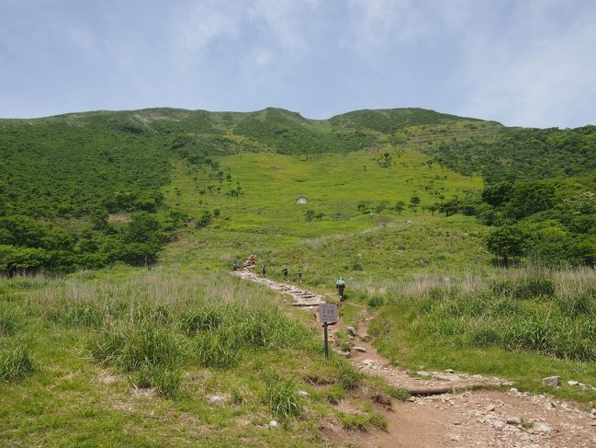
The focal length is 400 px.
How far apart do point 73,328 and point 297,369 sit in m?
6.48

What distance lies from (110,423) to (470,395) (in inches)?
287

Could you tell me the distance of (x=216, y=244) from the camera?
162ft

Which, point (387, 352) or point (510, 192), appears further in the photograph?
point (510, 192)

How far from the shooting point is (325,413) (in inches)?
283

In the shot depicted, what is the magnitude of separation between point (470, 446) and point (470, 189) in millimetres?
75444

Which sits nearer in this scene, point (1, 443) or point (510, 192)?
point (1, 443)

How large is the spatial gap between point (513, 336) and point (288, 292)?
1392 cm

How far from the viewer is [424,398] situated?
8.94m

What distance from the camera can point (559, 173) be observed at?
68.7m

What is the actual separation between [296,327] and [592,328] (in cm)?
801

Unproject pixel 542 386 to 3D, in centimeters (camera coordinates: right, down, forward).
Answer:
(533, 355, 867)

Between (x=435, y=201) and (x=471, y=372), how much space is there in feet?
202

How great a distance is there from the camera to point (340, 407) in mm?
7811

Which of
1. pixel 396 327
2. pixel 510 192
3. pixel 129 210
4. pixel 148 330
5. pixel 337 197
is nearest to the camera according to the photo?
pixel 148 330

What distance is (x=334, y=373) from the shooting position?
8983mm

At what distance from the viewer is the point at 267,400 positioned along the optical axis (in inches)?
289

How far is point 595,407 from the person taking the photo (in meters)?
7.76

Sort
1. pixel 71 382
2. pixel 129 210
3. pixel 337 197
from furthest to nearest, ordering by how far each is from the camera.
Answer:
pixel 337 197 → pixel 129 210 → pixel 71 382

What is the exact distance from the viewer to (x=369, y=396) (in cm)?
839

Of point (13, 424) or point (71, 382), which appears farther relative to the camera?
point (71, 382)

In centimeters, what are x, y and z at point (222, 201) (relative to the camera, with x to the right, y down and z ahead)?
(-1388, -405, 7327)

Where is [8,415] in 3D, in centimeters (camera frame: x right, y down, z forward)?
(-437, 289, 601)
